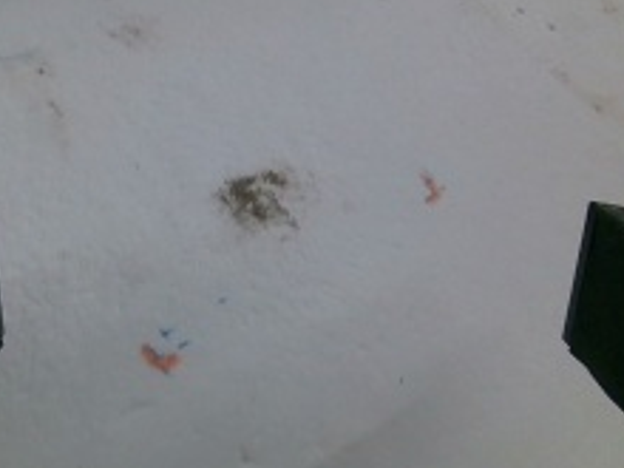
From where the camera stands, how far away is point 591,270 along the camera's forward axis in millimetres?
99

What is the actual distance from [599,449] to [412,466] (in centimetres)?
5.1

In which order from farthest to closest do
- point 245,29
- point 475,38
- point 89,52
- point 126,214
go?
point 475,38 → point 245,29 → point 89,52 → point 126,214

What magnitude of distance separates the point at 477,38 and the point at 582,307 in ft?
0.567

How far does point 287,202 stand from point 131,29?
8.1 centimetres

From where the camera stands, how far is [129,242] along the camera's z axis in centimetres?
15.4

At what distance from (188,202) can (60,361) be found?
0.054 m

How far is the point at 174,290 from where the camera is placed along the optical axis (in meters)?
0.151

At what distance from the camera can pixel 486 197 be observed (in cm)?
20.2

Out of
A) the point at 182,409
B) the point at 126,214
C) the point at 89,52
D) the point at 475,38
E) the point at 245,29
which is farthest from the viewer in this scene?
the point at 475,38

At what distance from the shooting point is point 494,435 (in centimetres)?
15.9

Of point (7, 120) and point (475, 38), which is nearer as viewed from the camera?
point (7, 120)

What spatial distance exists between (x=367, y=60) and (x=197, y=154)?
3.14 inches

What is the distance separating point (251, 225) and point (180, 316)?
34 millimetres

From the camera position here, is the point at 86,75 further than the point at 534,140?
No

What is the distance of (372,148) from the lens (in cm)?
19.8

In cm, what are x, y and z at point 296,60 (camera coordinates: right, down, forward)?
(-0.6, -6.0, 21.0)

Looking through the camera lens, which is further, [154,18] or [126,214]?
[154,18]

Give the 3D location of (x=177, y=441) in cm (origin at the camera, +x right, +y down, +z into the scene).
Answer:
(-2.9, 4.5, 13.3)

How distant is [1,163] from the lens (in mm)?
153

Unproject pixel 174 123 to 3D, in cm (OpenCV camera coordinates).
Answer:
(-4.1, -3.3, 17.9)

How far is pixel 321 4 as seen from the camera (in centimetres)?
23.1

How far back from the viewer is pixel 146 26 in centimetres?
19.7
